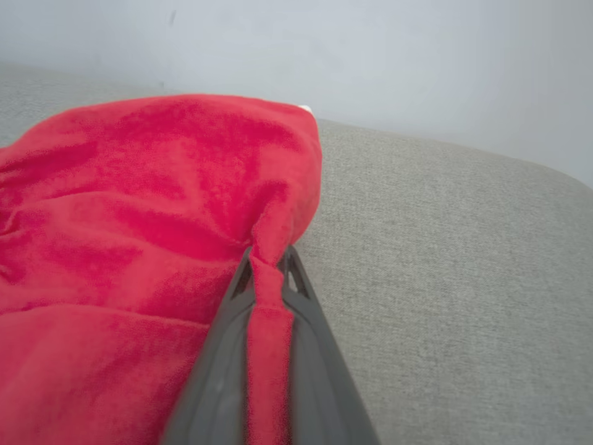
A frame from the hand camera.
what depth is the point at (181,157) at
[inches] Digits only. 5.4
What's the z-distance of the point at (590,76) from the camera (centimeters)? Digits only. 37.1
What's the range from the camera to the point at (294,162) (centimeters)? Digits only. 12.6
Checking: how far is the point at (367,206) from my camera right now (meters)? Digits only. 0.208
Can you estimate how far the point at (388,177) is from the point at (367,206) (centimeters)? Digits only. 4.3
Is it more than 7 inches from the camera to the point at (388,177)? yes
